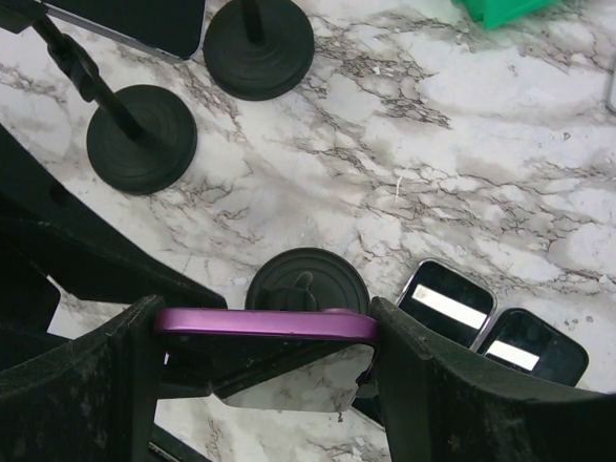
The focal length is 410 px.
Which way — right or left — should the gripper move to line up with the purple phone @ (318,383)?
right
The purple phone @ (318,383) doesn't move, so does the dark stand @ (257,42) have to travel farther from the camera or closer to the camera to get to it?
closer
Going sideways, which direction moves the gripper toward the dark stand @ (257,42): right or left?
left
Judging by the image, which way, down or up, should the purple phone @ (318,383) go to reach the dark stand @ (257,42)?
up
